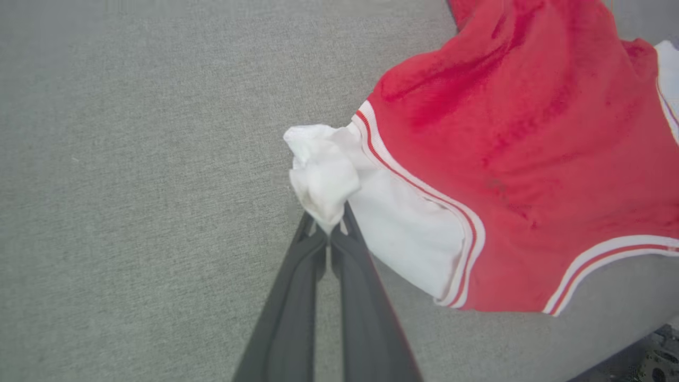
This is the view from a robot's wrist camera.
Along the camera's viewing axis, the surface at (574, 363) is 17.8 centimetres out.
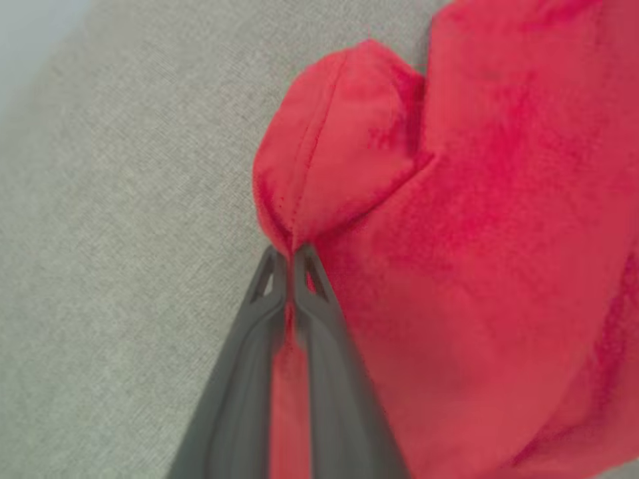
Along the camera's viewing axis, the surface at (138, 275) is 18.2 centimetres out.
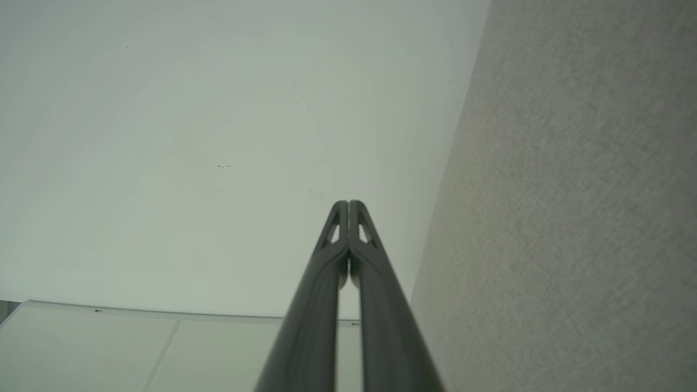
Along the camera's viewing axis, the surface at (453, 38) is 45.7 centimetres out.
